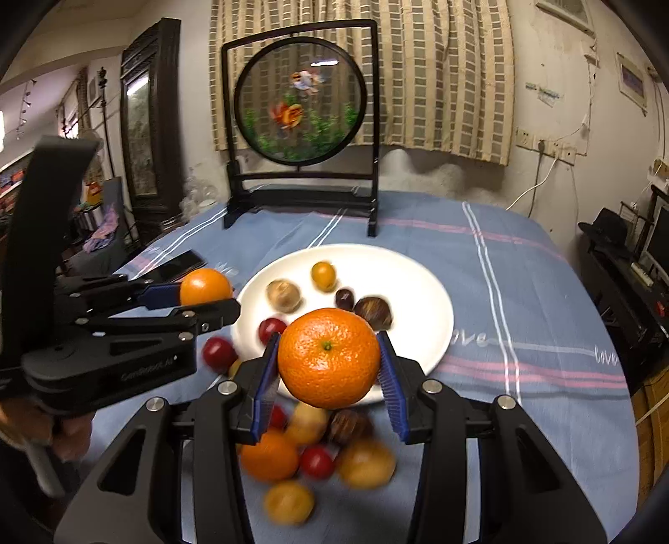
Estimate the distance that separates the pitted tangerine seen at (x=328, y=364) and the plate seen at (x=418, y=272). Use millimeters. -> Approximately 274 mm
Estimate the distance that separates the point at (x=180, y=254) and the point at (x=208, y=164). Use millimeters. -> Approximately 1205 mm
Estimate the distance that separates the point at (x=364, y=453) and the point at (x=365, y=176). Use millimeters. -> Approximately 485 mm
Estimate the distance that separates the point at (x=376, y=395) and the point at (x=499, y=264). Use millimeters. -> Approximately 327 mm
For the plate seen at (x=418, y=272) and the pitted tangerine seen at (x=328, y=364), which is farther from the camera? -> The plate
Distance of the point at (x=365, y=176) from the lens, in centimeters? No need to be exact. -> Approximately 50 cm
